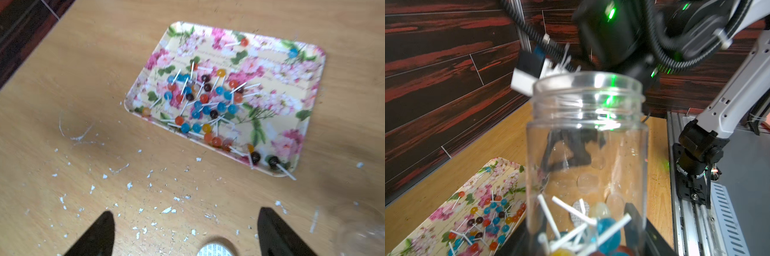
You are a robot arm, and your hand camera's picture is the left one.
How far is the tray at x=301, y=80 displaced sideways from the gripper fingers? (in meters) Estimate: 0.184 m to the right.
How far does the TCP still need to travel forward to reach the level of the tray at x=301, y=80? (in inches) Approximately 9.1 in.
